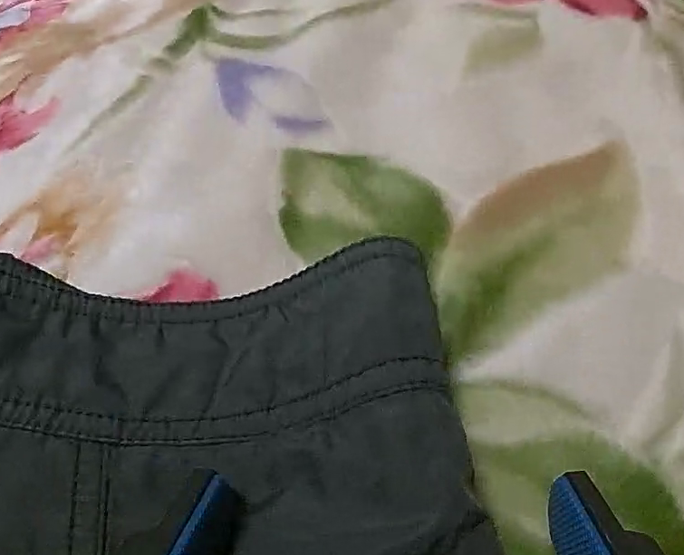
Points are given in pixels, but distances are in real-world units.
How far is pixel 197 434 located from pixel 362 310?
0.190 ft

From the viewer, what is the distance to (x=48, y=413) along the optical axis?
0.470 feet

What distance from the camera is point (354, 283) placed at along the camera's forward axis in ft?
0.559

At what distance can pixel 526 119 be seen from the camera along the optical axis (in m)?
0.264

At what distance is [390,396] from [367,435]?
0.012m

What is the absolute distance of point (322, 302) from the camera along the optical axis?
0.168 m

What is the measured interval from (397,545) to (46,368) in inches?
4.42

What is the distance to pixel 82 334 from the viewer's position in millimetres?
162

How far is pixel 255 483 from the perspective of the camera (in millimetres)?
129

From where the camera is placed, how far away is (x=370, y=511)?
4.74 inches

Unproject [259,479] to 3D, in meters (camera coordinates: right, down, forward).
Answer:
(-0.020, 0.048, 0.130)

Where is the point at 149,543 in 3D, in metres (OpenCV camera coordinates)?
(-0.033, 0.043, 0.084)

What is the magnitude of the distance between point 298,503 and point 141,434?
0.157 ft

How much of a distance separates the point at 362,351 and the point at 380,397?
0.051ft

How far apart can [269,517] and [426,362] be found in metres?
0.057

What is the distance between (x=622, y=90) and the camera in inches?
10.76

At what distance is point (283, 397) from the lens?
147 millimetres

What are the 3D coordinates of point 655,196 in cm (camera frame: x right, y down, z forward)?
(13.6, -3.8, 22.3)
